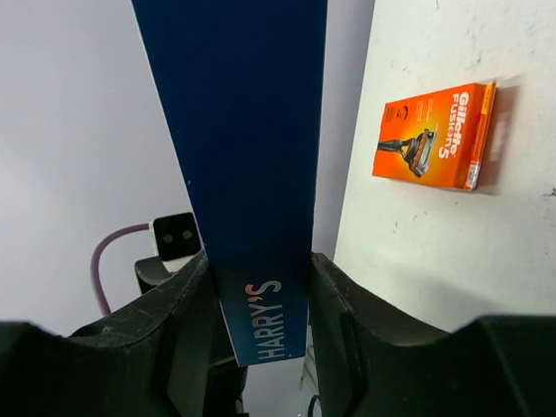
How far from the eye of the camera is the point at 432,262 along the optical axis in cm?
43.0

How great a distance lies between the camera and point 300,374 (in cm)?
76.8

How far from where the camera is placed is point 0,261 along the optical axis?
63.1 centimetres

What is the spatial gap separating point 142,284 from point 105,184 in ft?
1.328

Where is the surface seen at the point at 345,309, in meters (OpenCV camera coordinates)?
(0.015, 0.022, 0.087)

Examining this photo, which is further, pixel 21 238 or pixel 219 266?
pixel 21 238

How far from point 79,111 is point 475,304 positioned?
62.2 cm

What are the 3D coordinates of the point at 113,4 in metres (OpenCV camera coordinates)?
(-0.268, -0.334, 0.620)

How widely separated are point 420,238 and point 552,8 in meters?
0.248

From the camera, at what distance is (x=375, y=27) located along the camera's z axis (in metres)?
0.653

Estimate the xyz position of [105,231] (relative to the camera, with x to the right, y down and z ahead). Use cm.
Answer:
(-29.5, 4.0, 65.8)

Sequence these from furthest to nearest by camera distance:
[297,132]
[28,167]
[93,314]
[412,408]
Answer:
1. [93,314]
2. [28,167]
3. [297,132]
4. [412,408]

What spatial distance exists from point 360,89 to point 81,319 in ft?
2.121

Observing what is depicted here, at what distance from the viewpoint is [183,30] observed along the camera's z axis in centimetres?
7.2

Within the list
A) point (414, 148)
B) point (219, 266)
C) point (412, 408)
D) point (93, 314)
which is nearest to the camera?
point (412, 408)

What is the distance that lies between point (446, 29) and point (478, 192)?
8.32 inches

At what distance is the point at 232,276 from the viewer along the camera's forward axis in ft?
0.438

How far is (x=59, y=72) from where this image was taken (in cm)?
61.3

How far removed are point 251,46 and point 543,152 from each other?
318 mm

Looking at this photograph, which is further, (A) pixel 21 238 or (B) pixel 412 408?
(A) pixel 21 238

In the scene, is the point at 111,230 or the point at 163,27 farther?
the point at 111,230

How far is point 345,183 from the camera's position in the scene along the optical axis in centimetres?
73.6

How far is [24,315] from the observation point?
2.125ft
